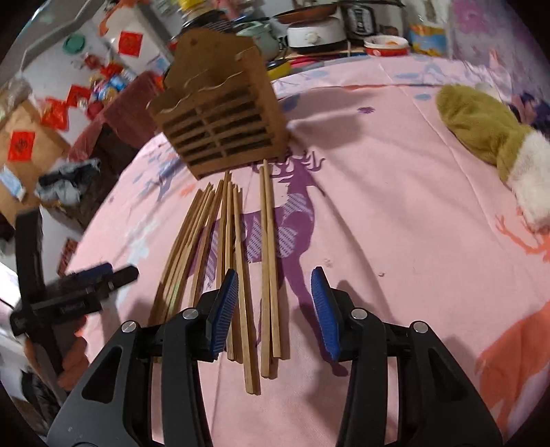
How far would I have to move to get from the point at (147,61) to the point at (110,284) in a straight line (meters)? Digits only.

2.614

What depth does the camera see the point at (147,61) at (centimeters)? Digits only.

152.2

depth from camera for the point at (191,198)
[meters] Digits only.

0.273

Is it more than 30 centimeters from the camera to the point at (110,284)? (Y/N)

N

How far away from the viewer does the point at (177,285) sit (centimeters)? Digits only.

18.5

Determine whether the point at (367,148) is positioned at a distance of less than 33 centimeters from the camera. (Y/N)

Y

